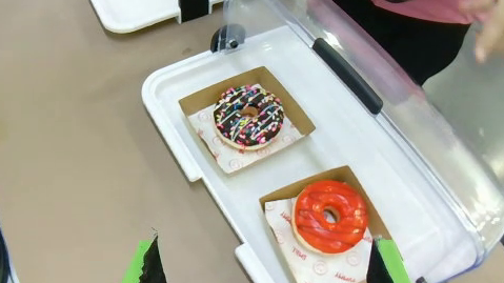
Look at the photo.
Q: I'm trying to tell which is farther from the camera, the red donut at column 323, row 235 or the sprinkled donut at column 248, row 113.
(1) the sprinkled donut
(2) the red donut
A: 1
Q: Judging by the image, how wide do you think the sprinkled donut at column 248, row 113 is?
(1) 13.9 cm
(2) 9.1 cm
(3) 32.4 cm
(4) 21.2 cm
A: 2
